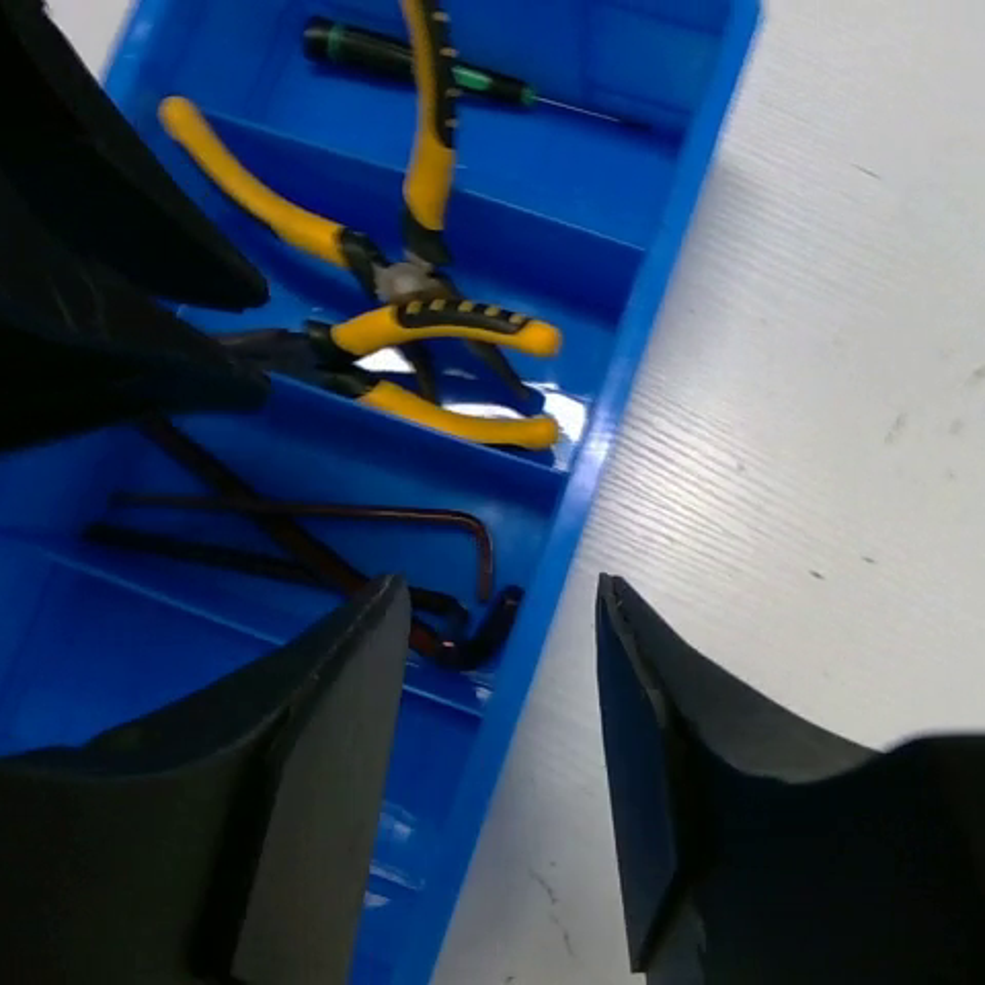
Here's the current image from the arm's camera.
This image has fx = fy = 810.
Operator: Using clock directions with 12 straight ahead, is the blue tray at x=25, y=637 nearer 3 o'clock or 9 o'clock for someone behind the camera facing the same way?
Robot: 9 o'clock
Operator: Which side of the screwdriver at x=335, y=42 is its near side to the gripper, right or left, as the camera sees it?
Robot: right
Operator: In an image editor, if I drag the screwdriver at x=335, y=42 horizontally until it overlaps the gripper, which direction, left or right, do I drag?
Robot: right
